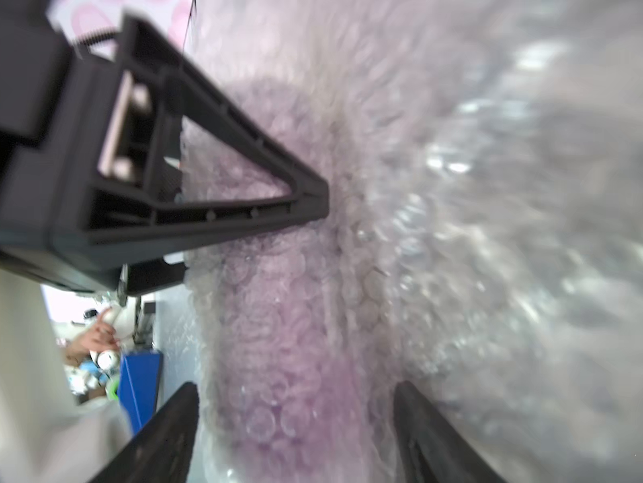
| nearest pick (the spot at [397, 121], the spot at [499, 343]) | spot at [499, 343] |
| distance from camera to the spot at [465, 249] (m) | 0.089 |
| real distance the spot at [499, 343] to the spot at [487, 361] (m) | 0.006 |
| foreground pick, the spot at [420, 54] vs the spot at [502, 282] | spot at [502, 282] |
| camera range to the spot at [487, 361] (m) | 0.082 |
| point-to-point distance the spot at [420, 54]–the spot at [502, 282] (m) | 0.078 |
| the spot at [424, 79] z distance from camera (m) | 0.101 |
